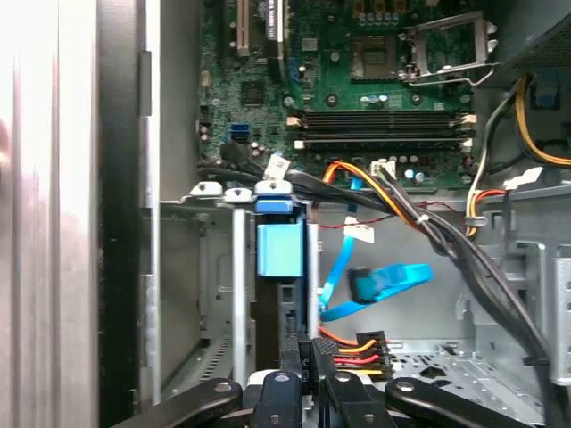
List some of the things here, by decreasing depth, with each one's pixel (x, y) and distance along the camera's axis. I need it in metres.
- green motherboard: [344, 57]; 0.318 m
- metal CPU socket bracket: [417, 69]; 0.309 m

